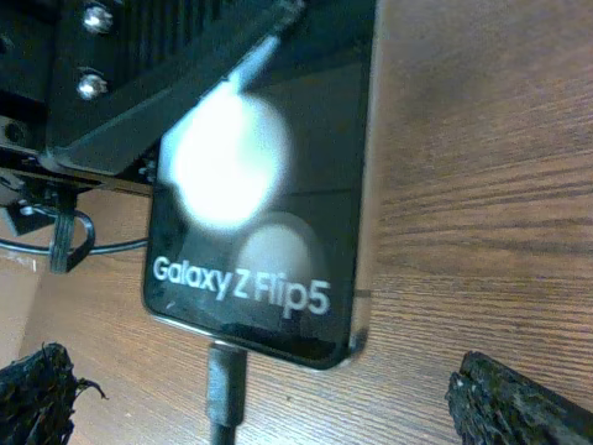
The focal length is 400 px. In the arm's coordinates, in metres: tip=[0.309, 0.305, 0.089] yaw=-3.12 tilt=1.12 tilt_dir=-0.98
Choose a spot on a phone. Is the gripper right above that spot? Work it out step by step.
Phone: pixel (260, 257)
Going straight down, the gripper lands at: (267, 368)
Error right in the image: about 0.008 m
Error up in the image: about 0.024 m
Image right, in the arm's axes = (cos(yaw), sin(yaw)) = (cos(-3.12), sin(-3.12)) = (-1.000, -0.022)
Image up, in the arm's axes = (-sin(yaw), cos(yaw)) = (0.022, -1.000)
Move = error right * image right + error up * image up = 0.008 * (-1.000, -0.022) + 0.024 * (0.022, -1.000) = (-0.007, -0.024) m
Goal = tip + move = (0.309, 0.305) + (-0.007, -0.024) = (0.302, 0.281) m
Length of the move = sqrt((-0.007)^2 + (-0.024)^2) = 0.025 m
Lined up (within 0.02 m)? 0.025 >= 0.02, so no
